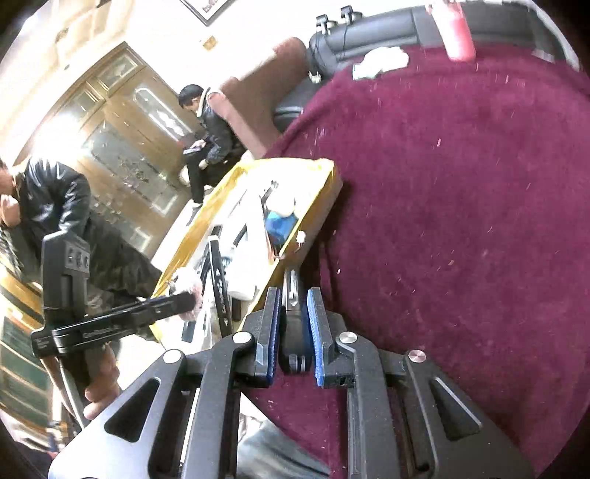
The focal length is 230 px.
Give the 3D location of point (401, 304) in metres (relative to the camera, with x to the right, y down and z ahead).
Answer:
(0.091, 0.054, 0.169)

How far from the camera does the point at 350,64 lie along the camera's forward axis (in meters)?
0.553

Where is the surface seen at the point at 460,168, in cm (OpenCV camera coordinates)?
(19.0, -8.1, 19.6)

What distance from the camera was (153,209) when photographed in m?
2.595

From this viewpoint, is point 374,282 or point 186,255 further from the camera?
point 186,255

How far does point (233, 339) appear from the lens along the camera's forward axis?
81mm

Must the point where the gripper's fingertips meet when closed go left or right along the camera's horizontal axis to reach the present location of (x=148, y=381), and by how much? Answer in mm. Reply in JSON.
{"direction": "left", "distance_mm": 50}

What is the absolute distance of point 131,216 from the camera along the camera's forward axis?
2364mm

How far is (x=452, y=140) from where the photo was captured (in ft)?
0.719

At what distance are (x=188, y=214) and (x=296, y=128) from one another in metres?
2.518

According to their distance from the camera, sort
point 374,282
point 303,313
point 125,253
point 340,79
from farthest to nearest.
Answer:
point 125,253 → point 340,79 → point 374,282 → point 303,313

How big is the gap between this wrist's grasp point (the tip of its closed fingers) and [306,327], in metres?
0.025

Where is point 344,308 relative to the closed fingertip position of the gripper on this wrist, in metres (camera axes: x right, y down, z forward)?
(0.046, 0.026, 0.067)

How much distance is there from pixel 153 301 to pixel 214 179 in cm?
179.1

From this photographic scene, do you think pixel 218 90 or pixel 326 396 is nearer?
pixel 326 396

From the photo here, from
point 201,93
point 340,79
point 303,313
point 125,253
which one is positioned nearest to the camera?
point 303,313

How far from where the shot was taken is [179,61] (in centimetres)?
193.1

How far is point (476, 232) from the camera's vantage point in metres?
0.157

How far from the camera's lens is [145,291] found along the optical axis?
3.134 ft

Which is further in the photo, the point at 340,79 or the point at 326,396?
the point at 340,79

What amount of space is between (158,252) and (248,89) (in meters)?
2.315

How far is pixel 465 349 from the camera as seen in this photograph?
0.119 metres

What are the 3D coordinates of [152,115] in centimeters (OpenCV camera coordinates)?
(-189.9, -168.8, 230.3)

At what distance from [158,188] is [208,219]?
113.68 inches

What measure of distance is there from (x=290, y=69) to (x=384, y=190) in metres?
1.613

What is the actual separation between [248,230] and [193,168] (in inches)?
66.41

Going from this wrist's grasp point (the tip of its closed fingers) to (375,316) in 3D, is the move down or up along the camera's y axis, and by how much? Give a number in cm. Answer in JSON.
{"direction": "down", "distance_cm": 2.8}
